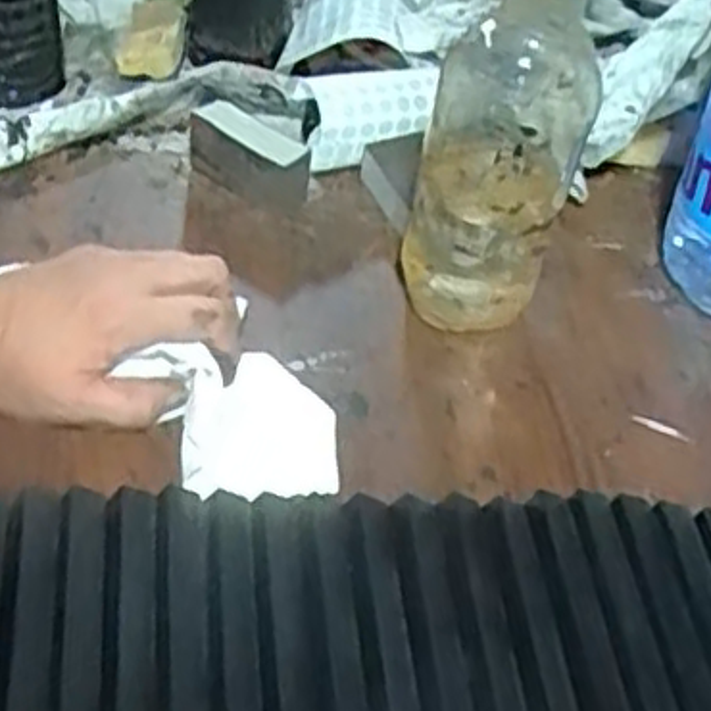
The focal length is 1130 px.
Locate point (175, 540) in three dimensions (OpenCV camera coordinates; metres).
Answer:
(-0.070, 0.072, 0.440)

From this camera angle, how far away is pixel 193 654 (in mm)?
411

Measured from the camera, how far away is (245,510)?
0.46 m

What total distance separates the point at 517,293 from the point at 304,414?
123 millimetres

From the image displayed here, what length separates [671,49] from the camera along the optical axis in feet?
1.98

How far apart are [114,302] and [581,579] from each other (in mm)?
229

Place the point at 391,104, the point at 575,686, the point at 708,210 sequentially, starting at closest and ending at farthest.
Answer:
the point at 575,686 < the point at 708,210 < the point at 391,104

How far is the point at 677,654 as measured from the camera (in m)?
0.43

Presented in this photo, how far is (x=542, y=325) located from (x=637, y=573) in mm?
181

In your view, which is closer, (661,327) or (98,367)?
(98,367)

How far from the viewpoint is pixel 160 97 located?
27.13 inches

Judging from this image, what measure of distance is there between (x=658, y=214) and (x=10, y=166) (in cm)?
37.0

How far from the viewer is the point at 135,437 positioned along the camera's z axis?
0.52 meters

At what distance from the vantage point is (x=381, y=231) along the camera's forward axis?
634 millimetres

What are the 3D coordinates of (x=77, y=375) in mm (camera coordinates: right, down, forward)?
(-122, 9, 494)

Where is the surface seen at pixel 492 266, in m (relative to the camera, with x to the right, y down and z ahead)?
(0.066, -0.043, 0.545)

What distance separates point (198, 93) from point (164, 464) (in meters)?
0.27

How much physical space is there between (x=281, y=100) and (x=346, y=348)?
200mm

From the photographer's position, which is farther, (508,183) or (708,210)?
(708,210)

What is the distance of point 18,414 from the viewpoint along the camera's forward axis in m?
0.50

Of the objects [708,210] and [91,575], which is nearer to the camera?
[91,575]

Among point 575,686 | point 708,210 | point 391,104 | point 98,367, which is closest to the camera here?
point 575,686

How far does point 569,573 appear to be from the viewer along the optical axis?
44.7 cm
